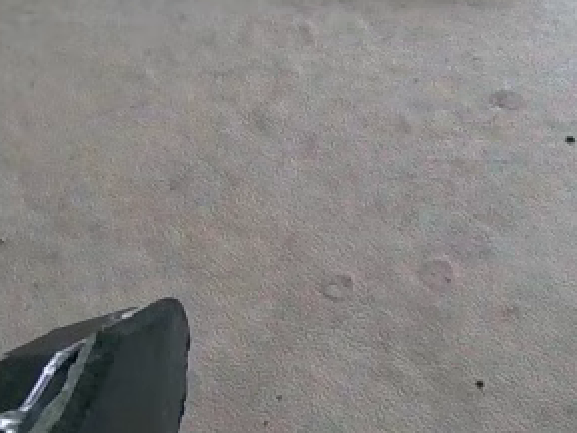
When pixel (x=425, y=9) and pixel (x=1, y=373) are compared by distance to the camera, the closer is pixel (x=1, y=373).
The depth of pixel (x=409, y=183) is 14.4 cm.
Measured from the camera, pixel (x=567, y=291) is 12.8 cm away.
Looking through the camera, pixel (x=485, y=189) is about 14.2 cm away.
The vector from pixel (x=493, y=309) to pixel (x=567, y=291) has a length of 1.3 cm.
From where the picture was taken, pixel (x=493, y=309) is about 12.8 cm away.
In this image, the depth of pixel (x=95, y=295) is roughly 13.6 cm.
